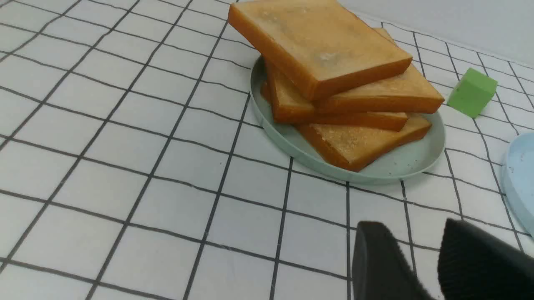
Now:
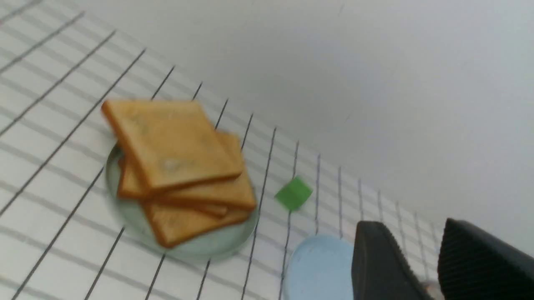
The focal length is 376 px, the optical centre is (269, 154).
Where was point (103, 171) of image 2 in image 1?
[249, 101]
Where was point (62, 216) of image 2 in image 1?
[222, 153]
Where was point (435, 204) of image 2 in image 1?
out of view
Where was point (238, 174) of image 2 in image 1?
[407, 63]
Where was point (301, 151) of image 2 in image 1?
[456, 52]
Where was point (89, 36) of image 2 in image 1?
out of view
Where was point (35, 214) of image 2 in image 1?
[192, 155]
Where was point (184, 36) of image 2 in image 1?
out of view
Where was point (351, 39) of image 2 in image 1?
out of view
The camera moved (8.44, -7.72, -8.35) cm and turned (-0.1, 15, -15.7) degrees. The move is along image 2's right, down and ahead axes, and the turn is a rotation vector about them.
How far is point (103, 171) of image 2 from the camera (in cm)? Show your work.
In image 1: (249, 101)
Lens distortion: small
With the camera's turn undone = (249, 101) rotated by (0.1, -15, 15.7) degrees = (164, 81)
Shift in y = 81 - 171 = -90 px
Pixels from centre = 81 - 154 = -73 px
Depth = (focal length * move down - pixels from centre * move ahead) / shift = (376 * (-7.72) - (-73) * (-8.35)) / (-90) = (-2902.72 - 609.55) / (-90) = -3512.27 / (-90) = 39.0 cm
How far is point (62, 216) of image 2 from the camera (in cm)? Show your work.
In image 1: (222, 153)
Lens distortion: small
With the camera's turn undone = (222, 153) rotated by (0.1, -15, 15.7) degrees = (120, 125)
Shift in y = 125 - 216 = -91 px
Pixels from centre = 125 - 154 = -29 px
Depth = (focal length * move down - pixels from centre * move ahead) / shift = (376 * (-7.72) - (-29) * (-8.35)) / (-91) = (-2902.72 - 242.15) / (-91) = -3144.87 / (-91) = 34.6 cm
